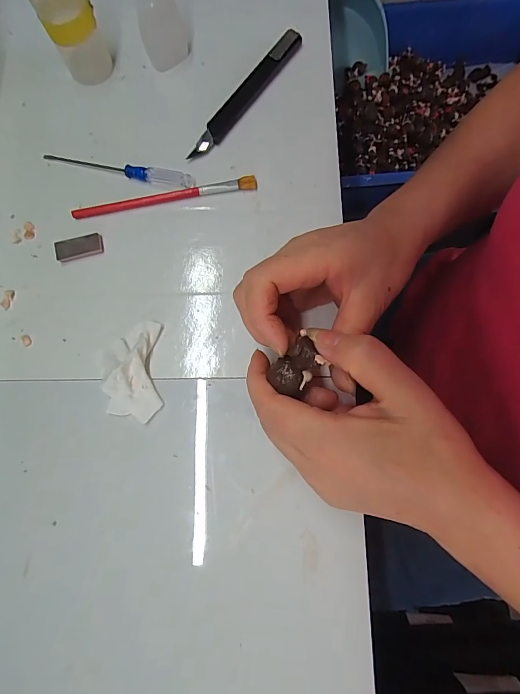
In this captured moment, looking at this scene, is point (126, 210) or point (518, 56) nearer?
point (126, 210)

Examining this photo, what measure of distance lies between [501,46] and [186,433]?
3.219 feet

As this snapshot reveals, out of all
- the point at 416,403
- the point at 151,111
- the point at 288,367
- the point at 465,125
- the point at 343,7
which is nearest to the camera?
the point at 416,403

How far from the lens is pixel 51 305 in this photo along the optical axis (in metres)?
0.27

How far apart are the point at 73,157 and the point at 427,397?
318mm

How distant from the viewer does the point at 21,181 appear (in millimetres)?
295

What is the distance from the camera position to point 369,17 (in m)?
0.68

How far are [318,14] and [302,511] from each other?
416 mm

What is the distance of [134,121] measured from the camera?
0.31 metres

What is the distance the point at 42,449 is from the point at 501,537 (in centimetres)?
27.7

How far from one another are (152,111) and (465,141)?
10.01 inches

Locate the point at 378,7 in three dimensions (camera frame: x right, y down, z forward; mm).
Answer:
(213, -612, 661)

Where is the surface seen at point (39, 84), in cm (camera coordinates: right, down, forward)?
(-19.3, -22.9, 32.0)

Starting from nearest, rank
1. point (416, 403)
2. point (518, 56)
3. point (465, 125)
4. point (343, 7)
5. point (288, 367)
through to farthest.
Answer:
point (416, 403), point (288, 367), point (465, 125), point (343, 7), point (518, 56)

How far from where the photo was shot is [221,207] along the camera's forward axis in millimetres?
286

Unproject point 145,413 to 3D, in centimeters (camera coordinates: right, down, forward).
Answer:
(-7.8, 4.6, 25.1)

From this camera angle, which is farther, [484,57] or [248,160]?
[484,57]

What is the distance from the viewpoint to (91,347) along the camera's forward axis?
0.27 metres

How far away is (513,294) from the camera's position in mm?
193

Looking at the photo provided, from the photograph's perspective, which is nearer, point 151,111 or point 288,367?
point 288,367

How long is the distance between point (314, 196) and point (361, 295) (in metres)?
0.12

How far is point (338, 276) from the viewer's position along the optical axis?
202mm

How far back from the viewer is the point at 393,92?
0.70m
